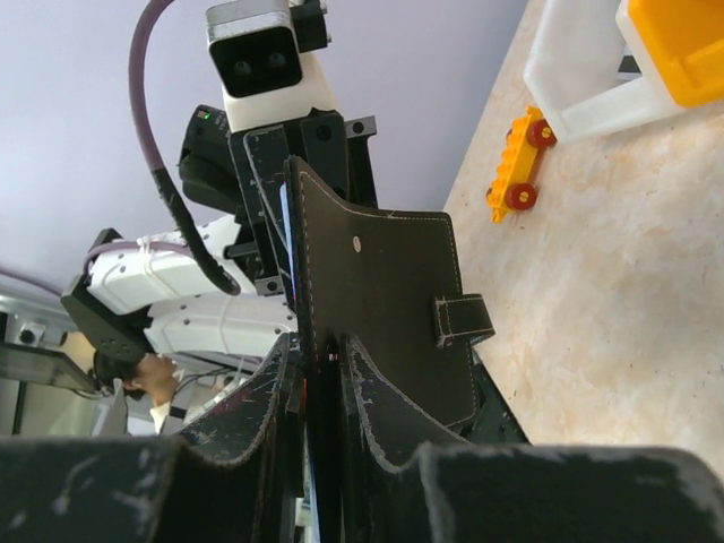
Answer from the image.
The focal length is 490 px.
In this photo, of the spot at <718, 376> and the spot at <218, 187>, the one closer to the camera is the spot at <718, 376>.
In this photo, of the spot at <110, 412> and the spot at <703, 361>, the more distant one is the spot at <110, 412>.
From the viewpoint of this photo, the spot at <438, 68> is 73.3 cm away.
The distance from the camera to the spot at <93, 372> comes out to 77.1 cm.
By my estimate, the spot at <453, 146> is 77.3 cm from the camera.
